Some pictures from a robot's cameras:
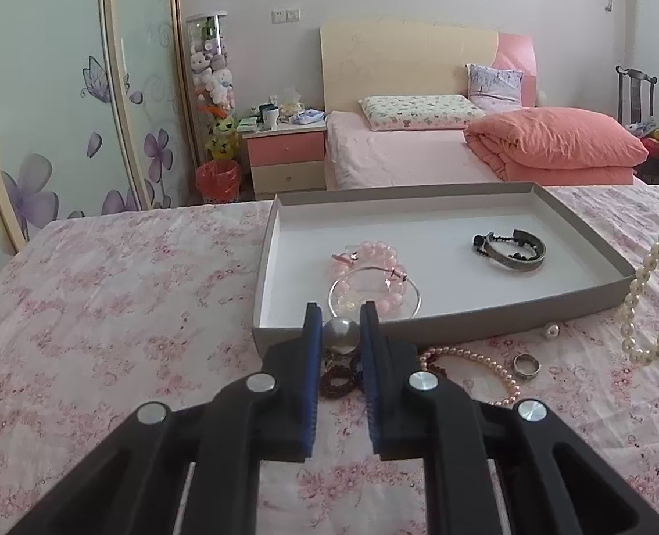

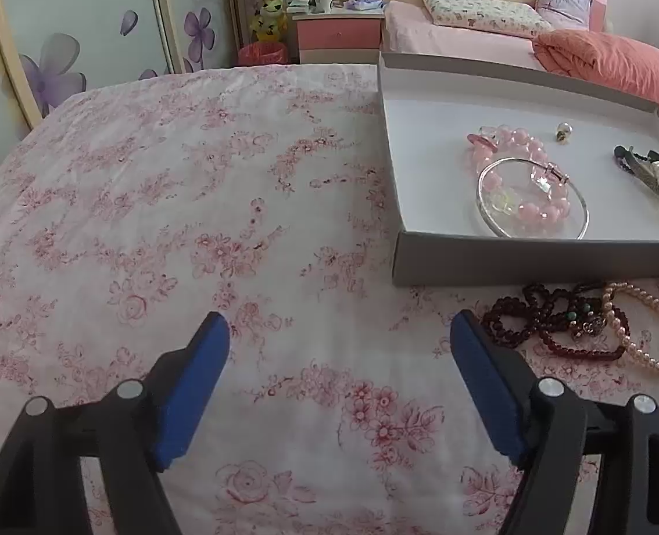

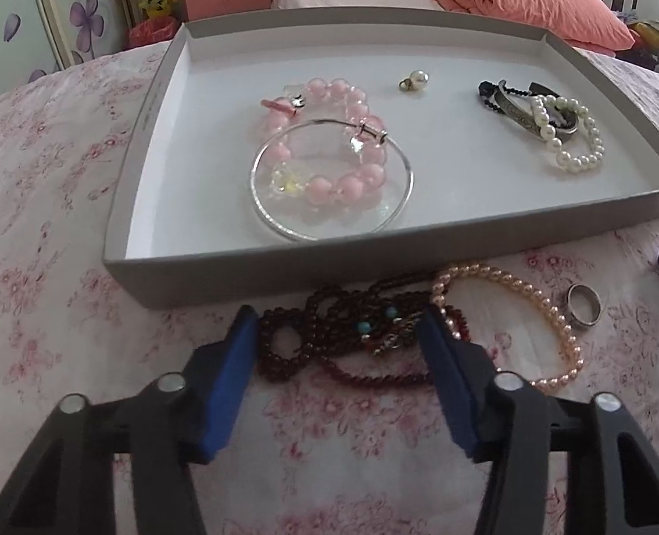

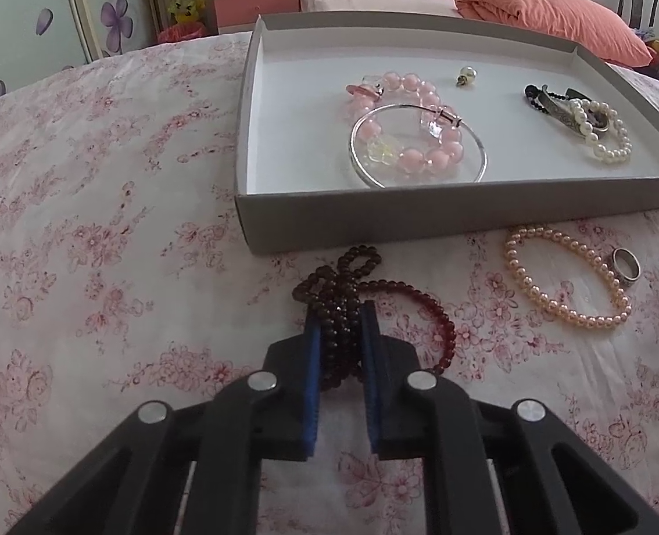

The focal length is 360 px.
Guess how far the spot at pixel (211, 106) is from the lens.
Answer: Approx. 211mm.
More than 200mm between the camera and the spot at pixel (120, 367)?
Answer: Nope.
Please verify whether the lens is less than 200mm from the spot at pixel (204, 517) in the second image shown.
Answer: Yep.
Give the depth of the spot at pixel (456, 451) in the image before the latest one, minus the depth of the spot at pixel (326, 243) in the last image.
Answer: -38mm.
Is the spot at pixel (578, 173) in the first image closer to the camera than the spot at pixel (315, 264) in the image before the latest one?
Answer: Nope.
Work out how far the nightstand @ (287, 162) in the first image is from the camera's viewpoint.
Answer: Approx. 1936mm.
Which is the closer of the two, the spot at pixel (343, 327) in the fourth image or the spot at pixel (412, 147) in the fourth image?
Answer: The spot at pixel (343, 327) in the fourth image.
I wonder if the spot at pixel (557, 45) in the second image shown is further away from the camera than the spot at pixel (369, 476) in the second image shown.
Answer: Yep.
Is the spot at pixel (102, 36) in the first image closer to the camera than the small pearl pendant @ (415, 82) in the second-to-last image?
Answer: Nope.
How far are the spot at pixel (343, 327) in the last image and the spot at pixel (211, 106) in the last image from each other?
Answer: Approx. 178mm.
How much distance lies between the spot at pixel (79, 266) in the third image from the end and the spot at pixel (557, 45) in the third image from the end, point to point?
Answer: Approx. 1542mm.
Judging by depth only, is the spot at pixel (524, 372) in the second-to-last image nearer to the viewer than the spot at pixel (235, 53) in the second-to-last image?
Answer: Yep.
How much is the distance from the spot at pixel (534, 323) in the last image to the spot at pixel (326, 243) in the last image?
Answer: Approx. 93mm.
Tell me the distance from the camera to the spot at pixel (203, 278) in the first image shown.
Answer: Approx. 330mm.
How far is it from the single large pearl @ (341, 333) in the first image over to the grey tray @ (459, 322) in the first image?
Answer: Approx. 133mm.
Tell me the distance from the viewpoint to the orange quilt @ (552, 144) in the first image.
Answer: Approx. 1027mm.
